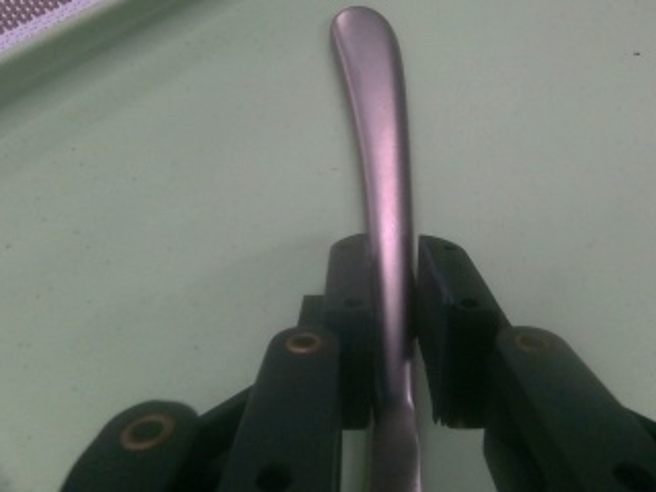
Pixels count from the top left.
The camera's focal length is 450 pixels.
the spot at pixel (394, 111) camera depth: 12.3 centimetres.
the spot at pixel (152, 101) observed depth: 12.0 centimetres.
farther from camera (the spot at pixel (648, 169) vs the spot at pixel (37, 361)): The spot at pixel (648, 169).
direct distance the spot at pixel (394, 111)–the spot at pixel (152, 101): 6.5 centimetres.
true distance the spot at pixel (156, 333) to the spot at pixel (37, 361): 2.6 centimetres.
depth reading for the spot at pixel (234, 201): 11.6 centimetres.
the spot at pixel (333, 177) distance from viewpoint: 12.0 centimetres.
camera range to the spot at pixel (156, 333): 10.8 centimetres.
